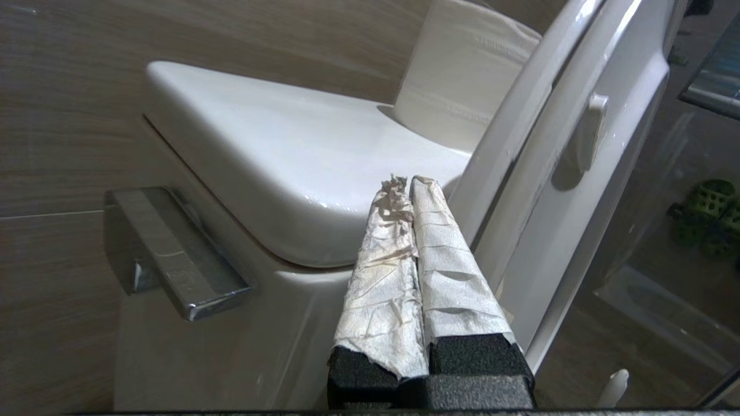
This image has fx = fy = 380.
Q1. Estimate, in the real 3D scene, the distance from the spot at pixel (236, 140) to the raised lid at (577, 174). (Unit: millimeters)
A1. 158

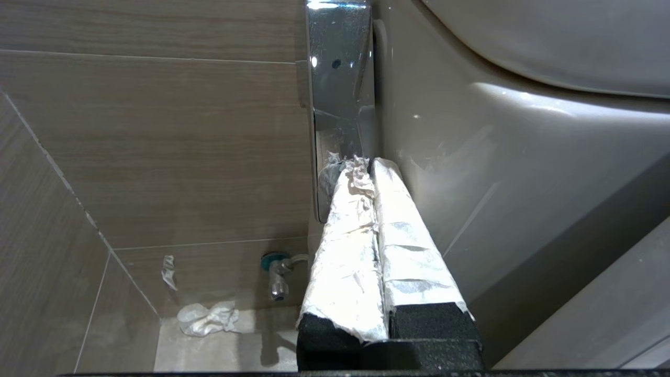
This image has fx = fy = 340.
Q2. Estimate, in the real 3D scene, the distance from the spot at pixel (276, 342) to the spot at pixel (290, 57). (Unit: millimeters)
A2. 597

